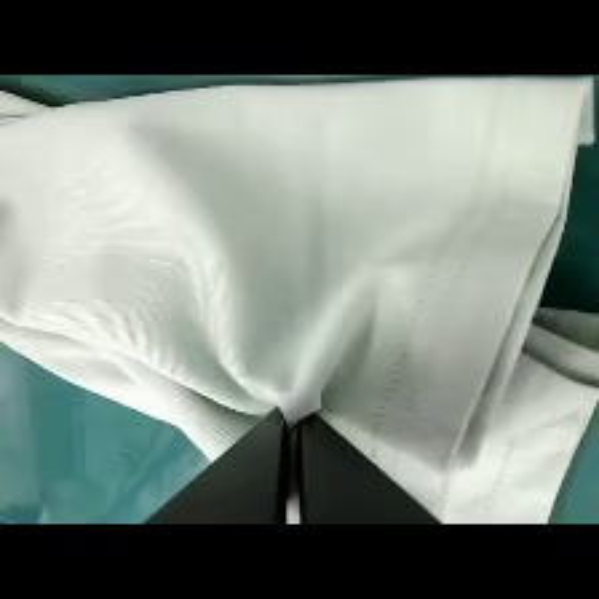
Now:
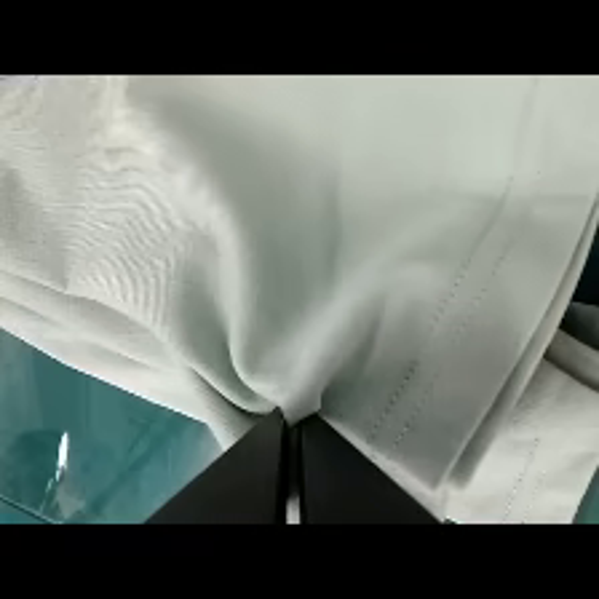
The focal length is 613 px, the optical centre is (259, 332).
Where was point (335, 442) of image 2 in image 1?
on the gripper
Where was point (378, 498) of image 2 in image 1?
on the gripper
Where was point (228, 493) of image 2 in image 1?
on the gripper
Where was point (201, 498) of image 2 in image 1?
on the gripper
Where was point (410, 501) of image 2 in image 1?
on the gripper
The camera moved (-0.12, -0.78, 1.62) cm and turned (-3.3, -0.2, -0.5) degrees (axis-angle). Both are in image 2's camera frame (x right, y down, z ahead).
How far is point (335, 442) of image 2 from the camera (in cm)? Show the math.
Same point in image 1: it moves with the camera, so can't triangulate
Depth by eye ≈ 14.4 cm
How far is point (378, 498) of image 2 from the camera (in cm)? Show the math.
Same point in image 1: it moves with the camera, so can't triangulate
Depth by eye ≈ 11.5 cm
